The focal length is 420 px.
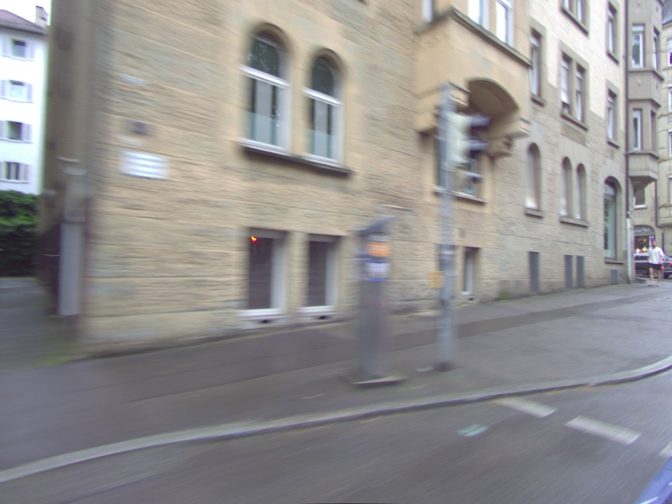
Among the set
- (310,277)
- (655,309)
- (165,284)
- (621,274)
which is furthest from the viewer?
(621,274)

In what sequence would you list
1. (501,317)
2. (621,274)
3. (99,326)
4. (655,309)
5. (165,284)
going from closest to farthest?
(99,326) → (165,284) → (501,317) → (655,309) → (621,274)

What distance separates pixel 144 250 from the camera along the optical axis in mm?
5479

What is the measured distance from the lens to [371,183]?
7.97 m

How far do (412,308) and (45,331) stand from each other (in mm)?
6546

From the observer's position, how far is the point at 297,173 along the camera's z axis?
6.95 meters

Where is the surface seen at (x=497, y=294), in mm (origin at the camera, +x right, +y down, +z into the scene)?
(4135, 1054, 10538)

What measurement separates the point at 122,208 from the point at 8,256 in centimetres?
1796

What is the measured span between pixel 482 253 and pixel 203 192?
23.2ft

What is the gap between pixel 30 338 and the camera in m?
6.53

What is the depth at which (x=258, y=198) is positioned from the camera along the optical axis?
21.3 feet

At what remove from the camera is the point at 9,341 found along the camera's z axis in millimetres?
6358

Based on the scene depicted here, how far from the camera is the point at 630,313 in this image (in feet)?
29.2

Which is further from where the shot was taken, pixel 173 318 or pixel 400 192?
pixel 400 192

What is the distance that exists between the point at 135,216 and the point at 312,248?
321 centimetres

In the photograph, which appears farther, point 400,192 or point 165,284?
point 400,192

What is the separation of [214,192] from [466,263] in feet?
22.9

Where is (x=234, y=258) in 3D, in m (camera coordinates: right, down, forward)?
(-1.50, 0.10, 6.24)

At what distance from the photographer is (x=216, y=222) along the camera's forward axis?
6.10m

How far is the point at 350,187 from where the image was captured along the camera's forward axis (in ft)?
25.0

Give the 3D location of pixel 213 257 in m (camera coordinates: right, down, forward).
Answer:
(-1.75, 0.08, 6.06)

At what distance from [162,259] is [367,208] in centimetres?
379

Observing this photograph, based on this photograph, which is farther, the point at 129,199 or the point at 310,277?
the point at 310,277
